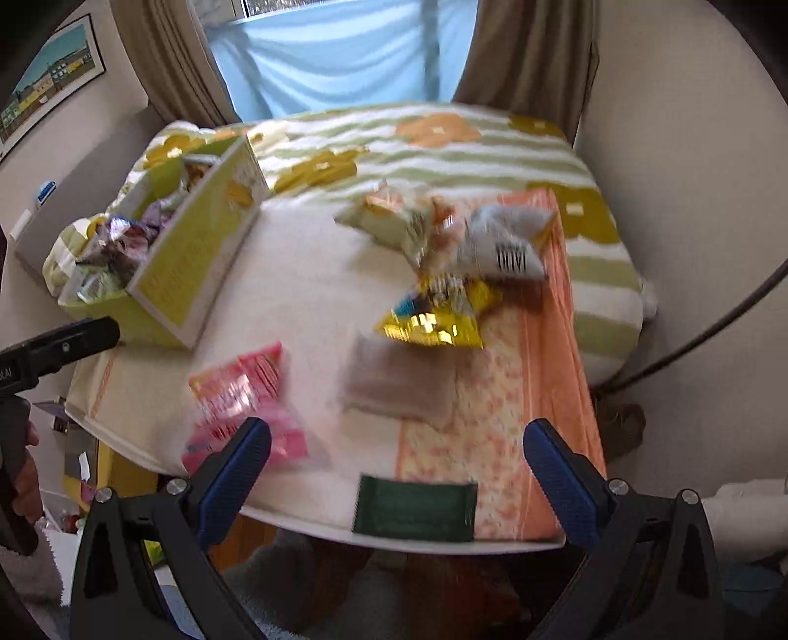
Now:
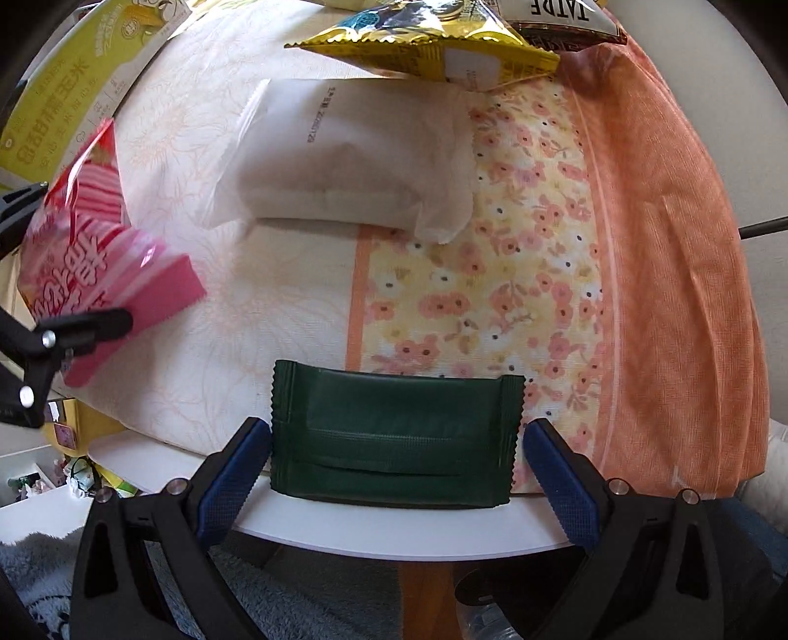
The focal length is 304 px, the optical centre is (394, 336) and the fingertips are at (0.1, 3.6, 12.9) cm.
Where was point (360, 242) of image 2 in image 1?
[402, 422]
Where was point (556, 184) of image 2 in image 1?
[501, 384]
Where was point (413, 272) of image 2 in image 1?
[426, 436]
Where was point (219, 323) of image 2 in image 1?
[332, 455]
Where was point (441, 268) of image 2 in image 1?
[439, 434]
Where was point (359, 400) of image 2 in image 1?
[401, 490]
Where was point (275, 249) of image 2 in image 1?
[360, 421]
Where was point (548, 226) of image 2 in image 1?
[494, 409]
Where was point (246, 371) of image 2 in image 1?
[345, 478]
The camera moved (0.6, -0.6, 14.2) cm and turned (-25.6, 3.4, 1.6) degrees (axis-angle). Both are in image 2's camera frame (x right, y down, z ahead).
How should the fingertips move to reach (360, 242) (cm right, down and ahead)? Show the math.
In image 1: (402, 422)
Lens distortion: too large to triangulate
Depth by eye ≈ 11.2 cm
Right of the camera = (x - centre x) · depth / focal length = (360 - 394) · 11.2 / 304 = -1.3 cm
Down from the camera = (y - centre y) · depth / focal length = (242 - 336) · 11.2 / 304 = -3.5 cm
From the fingertips = (right, down, depth) - fingertips = (-1.3, -3.5, 11.2) - (0.1, 3.6, 12.9) = (-1.4, -7.1, -1.7) cm
Between the fingers? no
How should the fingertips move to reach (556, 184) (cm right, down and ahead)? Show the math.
In image 1: (501, 384)
Lens distortion: too large to triangulate
Depth by eye ≈ 11.1 cm
Right of the camera ≈ 7.4 cm
Down from the camera ≈ -6.9 cm
From the fingertips = (right, down, depth) - fingertips = (7.4, -6.9, 11.1) - (0.1, 3.6, 12.9) = (7.3, -10.5, -1.8) cm
Between the fingers? no
